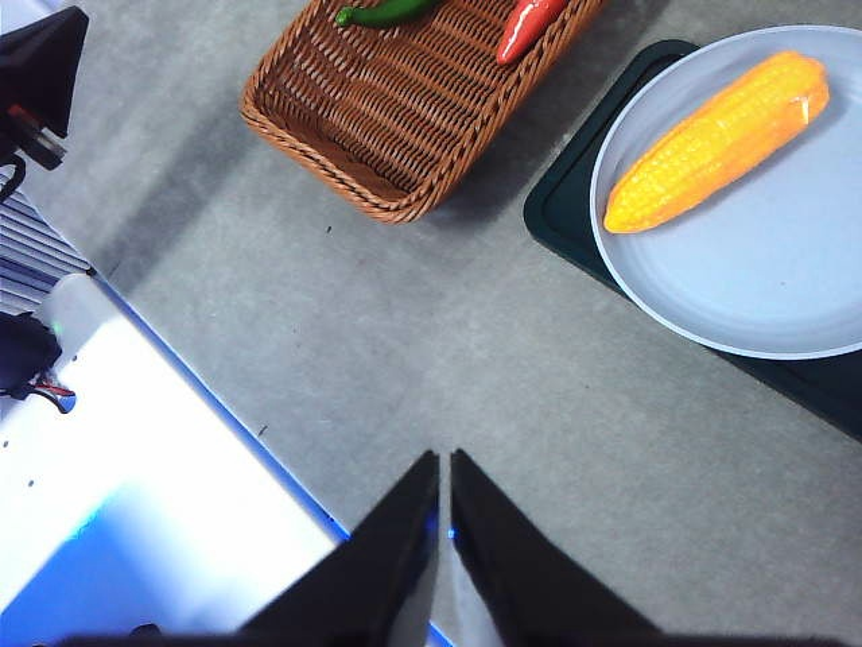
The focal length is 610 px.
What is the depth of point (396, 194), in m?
0.408
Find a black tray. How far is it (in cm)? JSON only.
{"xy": [824, 384], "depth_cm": 31.9}
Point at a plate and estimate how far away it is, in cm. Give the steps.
Position in the image: (752, 275)
Edge pixels: (725, 39), (725, 351)
Size in the image = 351 - 39 = 312 px
Actual size ≈ 18.5 cm
Depth = focal length * actual size / size in the image = 610 * 18.5 / 312 = 36.2 cm
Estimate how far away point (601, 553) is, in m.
0.335
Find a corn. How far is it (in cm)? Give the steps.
Position in the image: (768, 107)
Edge pixels: (691, 115), (737, 178)
Size in the image = sqrt((737 - 691)^2 + (178 - 115)^2) = 78 px
Actual size ≈ 4.3 cm
Depth = focal length * actual size / size in the image = 610 * 4.3 / 78 = 33.6 cm
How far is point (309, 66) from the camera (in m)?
0.462
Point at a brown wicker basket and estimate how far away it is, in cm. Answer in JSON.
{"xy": [391, 111], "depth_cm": 45.9}
